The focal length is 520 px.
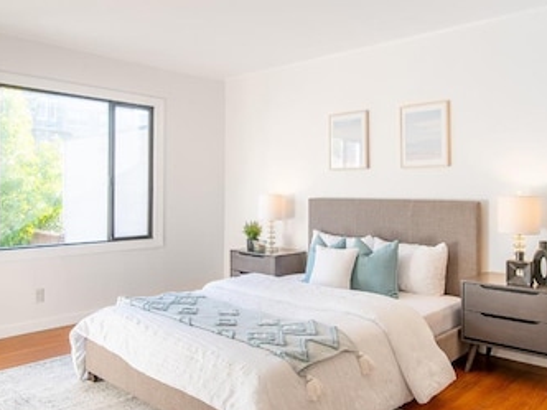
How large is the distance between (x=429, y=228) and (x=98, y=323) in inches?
102

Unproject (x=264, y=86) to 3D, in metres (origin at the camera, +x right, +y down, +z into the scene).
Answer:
(-0.10, -1.30, 5.66)

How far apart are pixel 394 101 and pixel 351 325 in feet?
7.57

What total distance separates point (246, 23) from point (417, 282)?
2413mm

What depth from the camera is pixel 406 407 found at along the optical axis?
3111 mm

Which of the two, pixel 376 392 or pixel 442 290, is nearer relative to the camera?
pixel 376 392

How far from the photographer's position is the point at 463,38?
4054 millimetres

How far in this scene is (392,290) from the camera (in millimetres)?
3845

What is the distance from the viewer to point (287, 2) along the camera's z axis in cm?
360

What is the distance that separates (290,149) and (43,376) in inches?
121

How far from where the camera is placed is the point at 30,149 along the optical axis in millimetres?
4648

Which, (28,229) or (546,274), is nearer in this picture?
(546,274)

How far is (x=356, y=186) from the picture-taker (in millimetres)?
4818

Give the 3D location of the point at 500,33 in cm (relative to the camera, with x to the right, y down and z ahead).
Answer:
(171, -130, 387)

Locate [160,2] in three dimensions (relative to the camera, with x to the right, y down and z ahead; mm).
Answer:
(-790, -1425, 3633)

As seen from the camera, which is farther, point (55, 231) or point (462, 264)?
point (55, 231)

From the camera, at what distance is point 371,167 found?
15.4ft

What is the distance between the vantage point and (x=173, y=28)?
4.20m

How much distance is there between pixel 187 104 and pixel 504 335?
3936mm

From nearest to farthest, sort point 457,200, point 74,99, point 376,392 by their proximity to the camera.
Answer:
point 376,392 < point 457,200 < point 74,99

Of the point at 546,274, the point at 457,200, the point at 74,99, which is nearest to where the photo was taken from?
the point at 546,274

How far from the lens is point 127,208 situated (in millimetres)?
5362

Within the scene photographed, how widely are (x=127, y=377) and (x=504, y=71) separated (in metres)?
3.39
